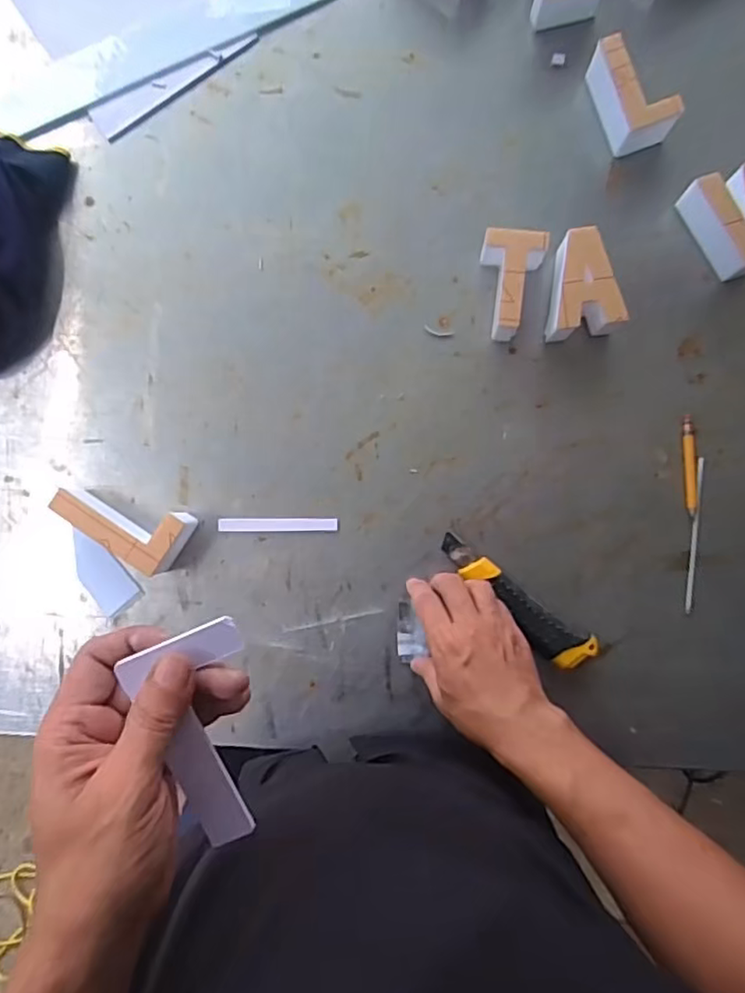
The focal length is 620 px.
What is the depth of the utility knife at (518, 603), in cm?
54.5
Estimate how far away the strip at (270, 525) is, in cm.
56.7
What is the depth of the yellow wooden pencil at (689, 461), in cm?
55.1
